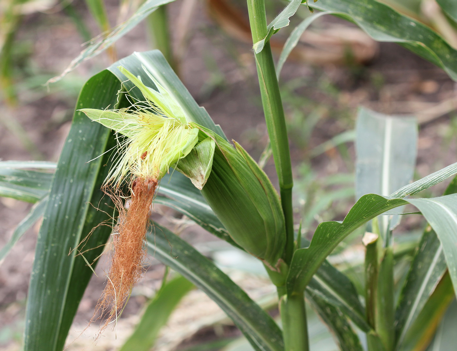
### Next: depth of the drooping leaf located at (333, 238) minus depth of the green husk located at (199, 165). Report lengths in inches.
2.7

### Can you tell how far the brown corn silk located at (126, 249) is from the camera (inches)?
17.3

### What is the direct line distance between the drooping leaf located at (333, 238) and the green husk located at (199, 165) (inches)?
6.4

### Which is farther from the spot the photo was taken from, point (87, 227) or point (237, 219)?
point (87, 227)

